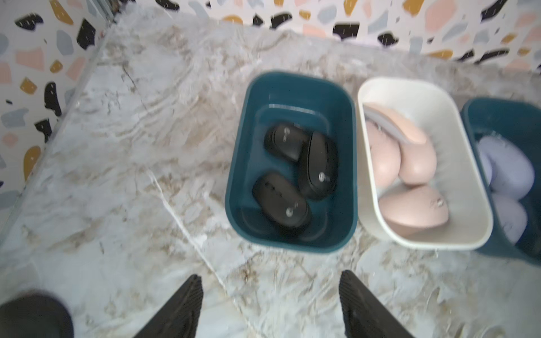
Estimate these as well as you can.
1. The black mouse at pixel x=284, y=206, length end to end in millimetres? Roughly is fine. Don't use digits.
ninety-three millimetres
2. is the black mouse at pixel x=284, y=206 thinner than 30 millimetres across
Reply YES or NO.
NO
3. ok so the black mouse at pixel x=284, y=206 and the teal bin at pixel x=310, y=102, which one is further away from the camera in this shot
the teal bin
